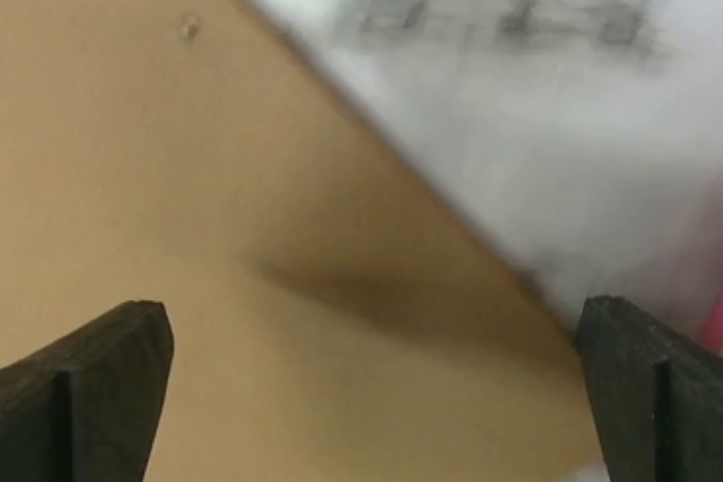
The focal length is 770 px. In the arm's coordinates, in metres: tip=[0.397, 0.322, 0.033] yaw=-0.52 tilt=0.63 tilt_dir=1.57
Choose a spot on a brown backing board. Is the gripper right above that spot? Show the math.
Brown backing board: pixel (12, 157)
Spot straight below the gripper: (404, 282)
Offset right in the picture ≈ -0.102 m
Offset up in the picture ≈ 0.020 m
Picture right, in the arm's axes = (cos(yaw), sin(yaw)) = (cos(-0.52), sin(-0.52)) = (0.868, -0.497)
Picture up, in the arm's axes = (-sin(yaw), cos(yaw)) = (0.497, 0.868)
Move = offset right × picture right + offset up × picture up = -0.102 × (0.868, -0.497) + 0.020 × (0.497, 0.868) = (-0.079, 0.068) m
Goal = tip + move = (0.397, 0.322) + (-0.079, 0.068) = (0.318, 0.390) m
Distance to move = √((-0.079)² + 0.068²) = 0.104 m
Lined up (within 0.02 m)? 0.104 ≥ 0.02, so no
